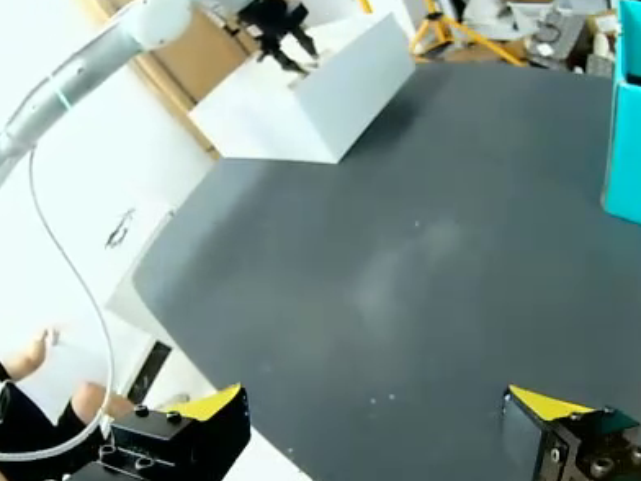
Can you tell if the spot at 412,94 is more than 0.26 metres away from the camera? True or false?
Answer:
True
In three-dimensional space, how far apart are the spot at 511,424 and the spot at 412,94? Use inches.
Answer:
About 23.1 inches
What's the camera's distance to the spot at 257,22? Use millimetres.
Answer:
About 482 millimetres
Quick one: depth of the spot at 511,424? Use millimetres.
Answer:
About 89 millimetres
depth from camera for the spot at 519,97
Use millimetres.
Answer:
About 435 millimetres
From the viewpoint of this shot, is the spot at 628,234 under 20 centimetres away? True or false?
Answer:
False
